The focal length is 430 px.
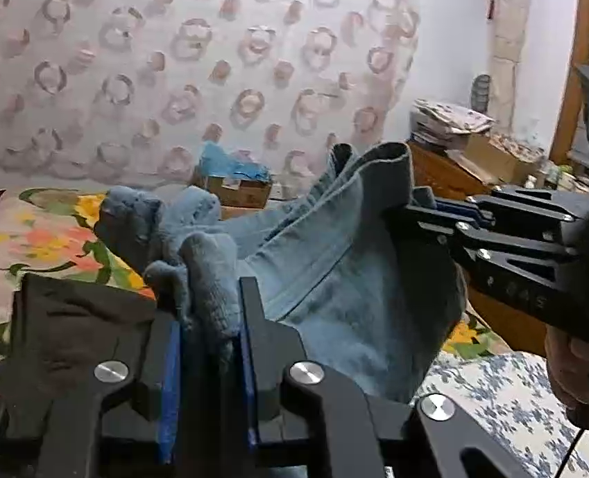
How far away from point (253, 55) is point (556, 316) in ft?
6.51

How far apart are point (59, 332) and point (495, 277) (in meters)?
0.23

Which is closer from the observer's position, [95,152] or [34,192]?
[34,192]

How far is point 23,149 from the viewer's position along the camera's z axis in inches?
67.36

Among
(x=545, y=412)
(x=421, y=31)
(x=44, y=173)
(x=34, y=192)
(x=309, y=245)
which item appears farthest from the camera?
(x=421, y=31)

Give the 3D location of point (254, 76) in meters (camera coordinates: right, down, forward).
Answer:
(-0.177, -0.773, 1.949)

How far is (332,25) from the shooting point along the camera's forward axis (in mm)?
1947

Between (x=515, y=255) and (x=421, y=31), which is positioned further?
(x=421, y=31)

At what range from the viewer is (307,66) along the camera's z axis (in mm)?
2006

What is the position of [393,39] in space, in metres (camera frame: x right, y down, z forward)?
(0.562, -1.027, 2.075)

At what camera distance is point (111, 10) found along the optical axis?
1.58 meters

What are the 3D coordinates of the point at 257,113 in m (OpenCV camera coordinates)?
(-0.174, -0.612, 2.037)

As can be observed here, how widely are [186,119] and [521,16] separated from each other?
1.91 meters

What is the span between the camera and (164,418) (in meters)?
0.07

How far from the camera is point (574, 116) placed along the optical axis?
179.9cm

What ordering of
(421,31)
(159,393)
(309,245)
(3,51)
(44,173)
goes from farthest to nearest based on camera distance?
(421,31)
(44,173)
(3,51)
(309,245)
(159,393)

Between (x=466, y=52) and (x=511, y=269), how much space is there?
2565 mm

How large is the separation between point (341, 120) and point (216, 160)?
69.4cm

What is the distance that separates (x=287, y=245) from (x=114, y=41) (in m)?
1.90

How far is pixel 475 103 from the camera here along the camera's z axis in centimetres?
234.2

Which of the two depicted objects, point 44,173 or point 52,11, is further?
point 44,173

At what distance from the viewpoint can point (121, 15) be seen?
1.60 metres

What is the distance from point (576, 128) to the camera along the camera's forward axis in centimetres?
181.3
